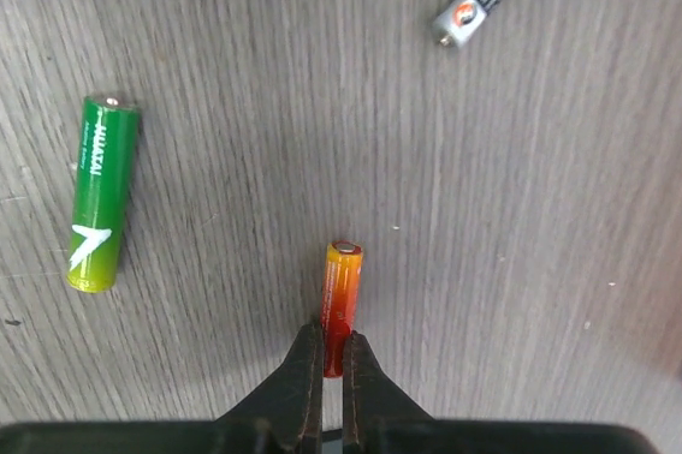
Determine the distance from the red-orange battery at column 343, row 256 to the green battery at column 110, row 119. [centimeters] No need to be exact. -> Approx. 6 cm
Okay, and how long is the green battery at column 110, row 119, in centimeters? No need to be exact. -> Approx. 4 cm
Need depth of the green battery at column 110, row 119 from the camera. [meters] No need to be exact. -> Approx. 0.09 m
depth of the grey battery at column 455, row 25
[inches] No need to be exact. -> Approx. 4 in
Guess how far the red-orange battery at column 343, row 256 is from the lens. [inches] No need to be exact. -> Approx. 5 in
